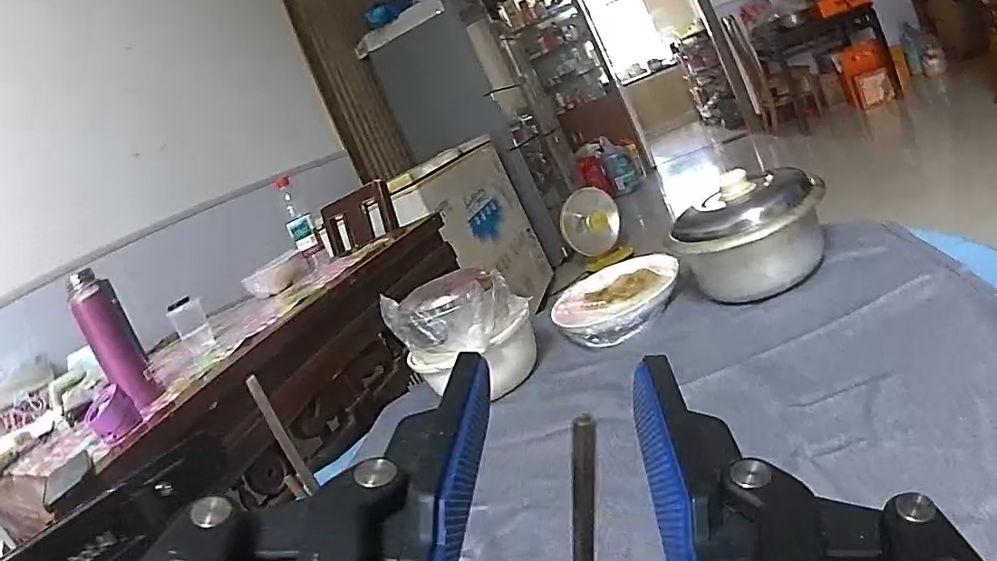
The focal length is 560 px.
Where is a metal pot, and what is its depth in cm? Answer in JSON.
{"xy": [750, 242], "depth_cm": 61.4}
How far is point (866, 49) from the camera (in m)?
3.66
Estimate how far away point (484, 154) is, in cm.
280.0
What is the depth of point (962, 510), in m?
0.25
